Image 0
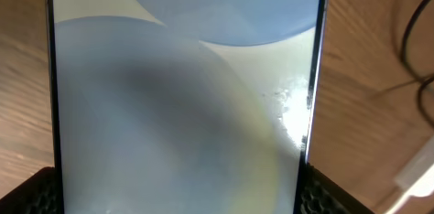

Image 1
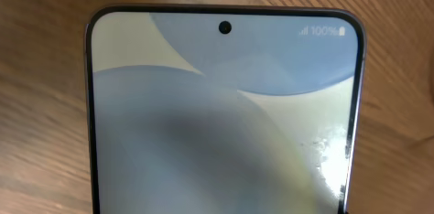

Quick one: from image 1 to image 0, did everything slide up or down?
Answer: up
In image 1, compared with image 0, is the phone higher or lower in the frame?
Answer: lower
